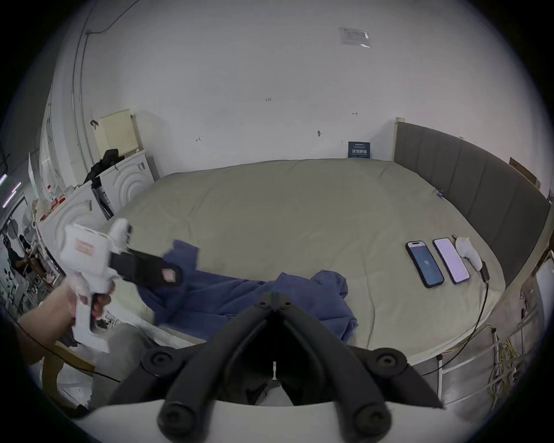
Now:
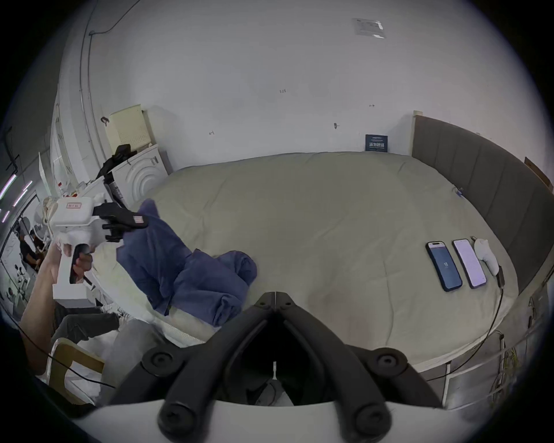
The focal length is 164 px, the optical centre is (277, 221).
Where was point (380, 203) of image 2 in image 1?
[361, 206]
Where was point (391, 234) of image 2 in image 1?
[370, 236]
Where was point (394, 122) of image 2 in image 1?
[377, 129]
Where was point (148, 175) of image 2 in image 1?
[134, 181]
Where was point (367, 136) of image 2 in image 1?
[350, 143]
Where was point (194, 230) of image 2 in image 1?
[181, 235]
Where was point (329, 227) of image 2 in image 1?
[310, 231]
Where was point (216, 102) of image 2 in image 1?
[203, 109]
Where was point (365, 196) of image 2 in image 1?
[345, 201]
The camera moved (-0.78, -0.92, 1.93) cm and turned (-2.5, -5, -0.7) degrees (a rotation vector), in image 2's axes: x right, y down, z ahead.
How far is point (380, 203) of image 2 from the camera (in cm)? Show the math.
In image 1: (361, 206)
Lens distortion: too large to triangulate
Depth ~ 49.1 cm
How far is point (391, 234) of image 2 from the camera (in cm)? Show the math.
In image 1: (370, 236)
Lens distortion: too large to triangulate
Depth ~ 38.0 cm
